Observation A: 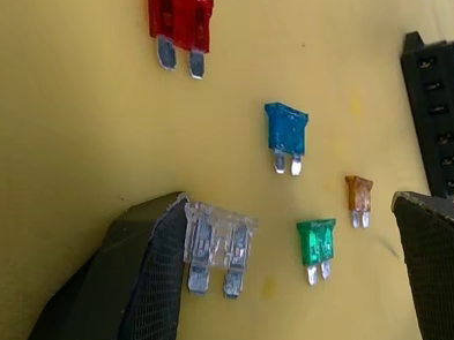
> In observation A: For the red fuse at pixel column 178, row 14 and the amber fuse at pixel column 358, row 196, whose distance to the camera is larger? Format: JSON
{"answer": "amber fuse"}
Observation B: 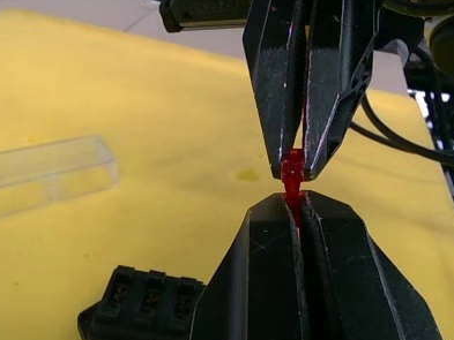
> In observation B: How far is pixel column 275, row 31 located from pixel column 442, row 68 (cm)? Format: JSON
{"answer_cm": 23.4}
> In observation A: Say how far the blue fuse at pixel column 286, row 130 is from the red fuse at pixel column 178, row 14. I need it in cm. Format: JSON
{"answer_cm": 4.9}
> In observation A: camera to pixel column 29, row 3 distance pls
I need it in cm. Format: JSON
{"answer_cm": 7.8}
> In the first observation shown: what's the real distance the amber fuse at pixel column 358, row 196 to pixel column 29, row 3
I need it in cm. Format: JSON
{"answer_cm": 13.2}
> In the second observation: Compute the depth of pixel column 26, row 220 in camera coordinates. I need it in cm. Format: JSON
{"answer_cm": 28.0}
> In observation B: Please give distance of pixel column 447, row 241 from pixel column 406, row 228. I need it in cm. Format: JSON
{"answer_cm": 3.1}
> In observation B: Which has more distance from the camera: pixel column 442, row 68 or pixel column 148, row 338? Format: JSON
{"answer": "pixel column 442, row 68"}
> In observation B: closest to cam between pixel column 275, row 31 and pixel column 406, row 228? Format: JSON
{"answer": "pixel column 275, row 31"}
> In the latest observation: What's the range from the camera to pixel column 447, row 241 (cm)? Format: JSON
{"answer_cm": 32.0}
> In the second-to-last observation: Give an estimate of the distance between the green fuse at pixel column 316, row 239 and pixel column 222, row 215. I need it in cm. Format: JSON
{"answer_cm": 4.3}
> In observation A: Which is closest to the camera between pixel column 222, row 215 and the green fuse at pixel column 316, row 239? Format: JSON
{"answer": "pixel column 222, row 215"}
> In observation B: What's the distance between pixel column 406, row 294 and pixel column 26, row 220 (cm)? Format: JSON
{"answer_cm": 26.1}
